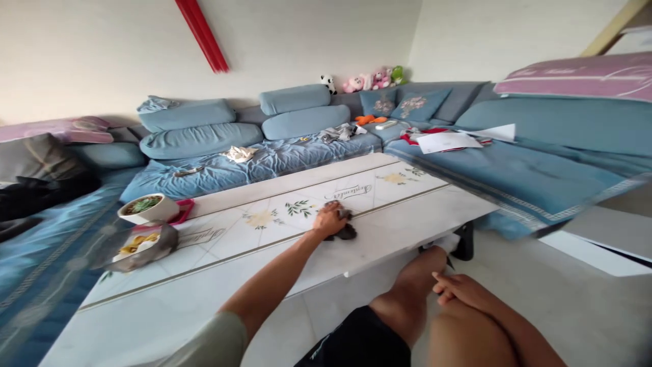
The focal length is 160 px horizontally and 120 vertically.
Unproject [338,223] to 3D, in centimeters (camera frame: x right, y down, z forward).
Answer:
(6.2, 16.6, 48.6)

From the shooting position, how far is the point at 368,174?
0.75 meters

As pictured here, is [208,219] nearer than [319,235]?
No

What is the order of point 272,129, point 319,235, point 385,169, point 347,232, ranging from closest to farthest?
point 319,235 < point 347,232 < point 385,169 < point 272,129

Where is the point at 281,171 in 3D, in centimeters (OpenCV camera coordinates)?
(-25.8, -10.2, 110.2)

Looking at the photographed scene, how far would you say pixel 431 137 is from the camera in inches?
41.43

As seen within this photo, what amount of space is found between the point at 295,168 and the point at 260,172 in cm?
24.2

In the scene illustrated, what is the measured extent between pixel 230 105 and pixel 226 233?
146.0 cm

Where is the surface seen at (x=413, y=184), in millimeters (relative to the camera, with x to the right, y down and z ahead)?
(401, 9, 673)

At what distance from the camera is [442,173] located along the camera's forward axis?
0.94m

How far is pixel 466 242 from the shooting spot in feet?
2.42

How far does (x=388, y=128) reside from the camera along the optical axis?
1.35 metres

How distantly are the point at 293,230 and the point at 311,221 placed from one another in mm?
73

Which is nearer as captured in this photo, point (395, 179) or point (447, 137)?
point (395, 179)

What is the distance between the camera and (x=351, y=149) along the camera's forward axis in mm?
1205

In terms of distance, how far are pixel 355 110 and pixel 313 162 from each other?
3.385 ft

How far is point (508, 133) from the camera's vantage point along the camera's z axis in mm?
960

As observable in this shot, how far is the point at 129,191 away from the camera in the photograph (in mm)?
989

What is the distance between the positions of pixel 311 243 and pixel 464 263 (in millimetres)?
789

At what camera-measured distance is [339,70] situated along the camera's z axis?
1.52 metres

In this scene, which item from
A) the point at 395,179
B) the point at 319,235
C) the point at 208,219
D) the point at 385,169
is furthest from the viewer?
the point at 385,169

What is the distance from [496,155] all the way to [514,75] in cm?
64.6

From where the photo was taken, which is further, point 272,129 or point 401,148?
point 272,129
